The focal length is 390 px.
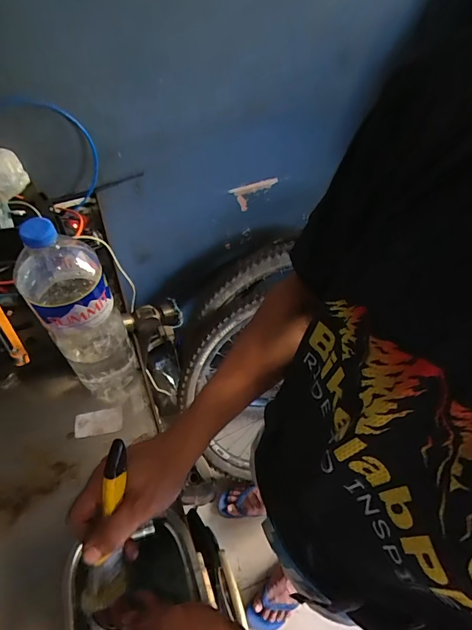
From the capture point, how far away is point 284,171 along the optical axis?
3.298 ft

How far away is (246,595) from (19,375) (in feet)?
3.215

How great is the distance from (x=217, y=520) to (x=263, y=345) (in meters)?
1.026

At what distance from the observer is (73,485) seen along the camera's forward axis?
1.751 ft

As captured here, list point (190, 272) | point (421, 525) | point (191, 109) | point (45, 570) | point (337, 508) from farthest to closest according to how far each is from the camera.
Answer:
point (190, 272)
point (191, 109)
point (45, 570)
point (337, 508)
point (421, 525)

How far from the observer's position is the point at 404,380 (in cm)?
23.5

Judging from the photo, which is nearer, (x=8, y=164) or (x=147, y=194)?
(x=8, y=164)

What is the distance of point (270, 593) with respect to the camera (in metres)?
1.127

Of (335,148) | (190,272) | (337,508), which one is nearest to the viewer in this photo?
(337,508)

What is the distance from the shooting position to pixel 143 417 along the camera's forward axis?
0.583 meters

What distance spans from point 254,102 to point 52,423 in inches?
28.22

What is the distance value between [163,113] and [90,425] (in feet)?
1.896

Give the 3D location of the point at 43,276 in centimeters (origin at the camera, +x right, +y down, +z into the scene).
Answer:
(-22.6, -4.5, 45.4)

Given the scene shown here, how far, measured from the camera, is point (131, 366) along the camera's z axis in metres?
0.603

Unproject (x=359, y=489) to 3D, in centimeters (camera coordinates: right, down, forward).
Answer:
(9.9, 14.0, 31.2)

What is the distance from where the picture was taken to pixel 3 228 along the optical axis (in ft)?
2.233

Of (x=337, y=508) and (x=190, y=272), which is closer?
(x=337, y=508)

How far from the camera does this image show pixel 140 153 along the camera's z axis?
2.701ft

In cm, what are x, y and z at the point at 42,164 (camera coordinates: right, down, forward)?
(-41.1, -31.9, 82.0)

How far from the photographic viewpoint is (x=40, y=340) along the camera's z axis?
23.28 inches

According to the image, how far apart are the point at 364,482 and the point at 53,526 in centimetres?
42.3

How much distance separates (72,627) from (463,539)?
42.1cm

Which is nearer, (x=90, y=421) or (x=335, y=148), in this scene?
(x=90, y=421)
